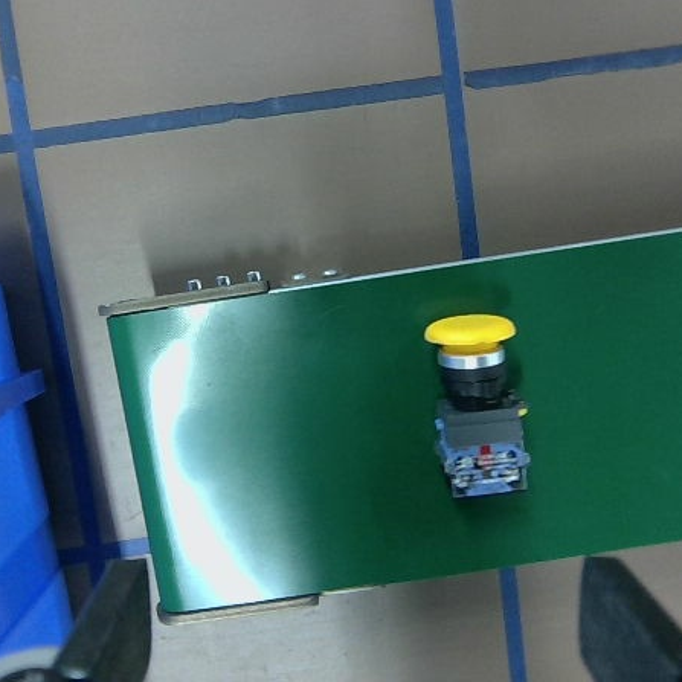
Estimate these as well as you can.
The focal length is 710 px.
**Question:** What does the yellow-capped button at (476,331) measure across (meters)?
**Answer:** 0.02 m

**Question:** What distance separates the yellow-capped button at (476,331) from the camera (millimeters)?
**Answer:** The depth is 322 mm.

